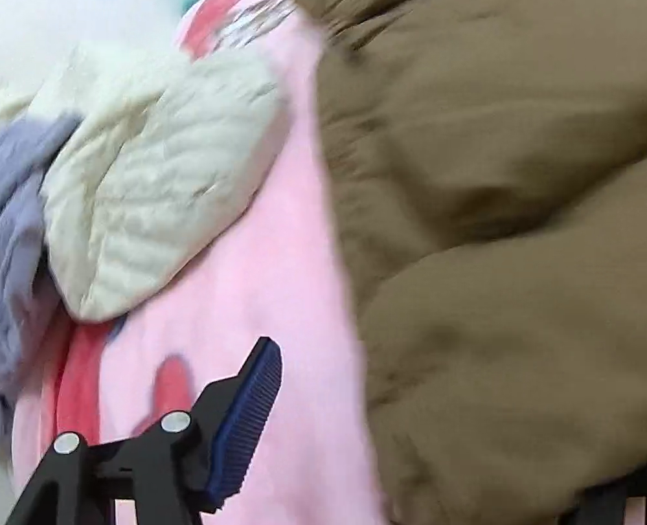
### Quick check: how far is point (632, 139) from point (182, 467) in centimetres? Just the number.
12

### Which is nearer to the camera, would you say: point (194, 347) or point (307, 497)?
point (307, 497)

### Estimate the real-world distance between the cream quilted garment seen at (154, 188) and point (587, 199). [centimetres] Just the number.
28

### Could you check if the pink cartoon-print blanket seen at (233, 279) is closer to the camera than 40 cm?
yes

